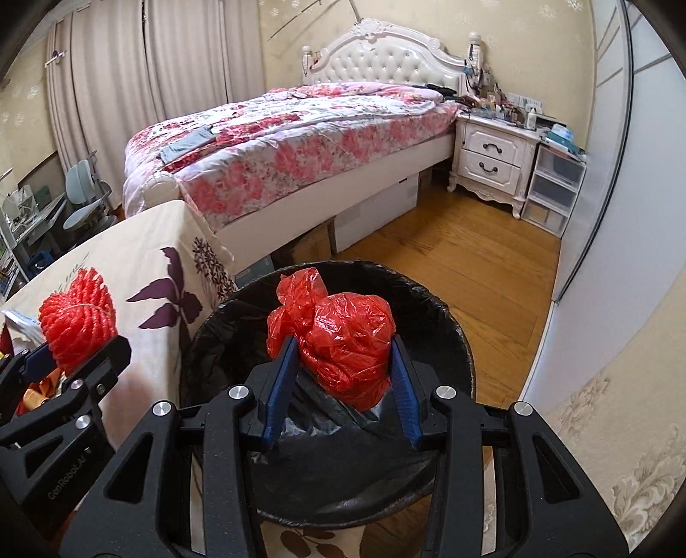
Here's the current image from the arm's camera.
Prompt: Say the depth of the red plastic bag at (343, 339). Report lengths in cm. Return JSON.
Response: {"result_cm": 10.8}

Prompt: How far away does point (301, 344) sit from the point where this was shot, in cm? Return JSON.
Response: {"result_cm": 11.4}

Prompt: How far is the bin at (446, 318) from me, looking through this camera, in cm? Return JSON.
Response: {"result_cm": 24.2}

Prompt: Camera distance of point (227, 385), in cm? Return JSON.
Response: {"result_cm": 24.2}

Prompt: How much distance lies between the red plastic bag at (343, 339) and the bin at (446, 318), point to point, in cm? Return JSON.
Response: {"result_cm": 16.8}

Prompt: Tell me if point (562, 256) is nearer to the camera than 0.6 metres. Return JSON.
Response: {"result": false}

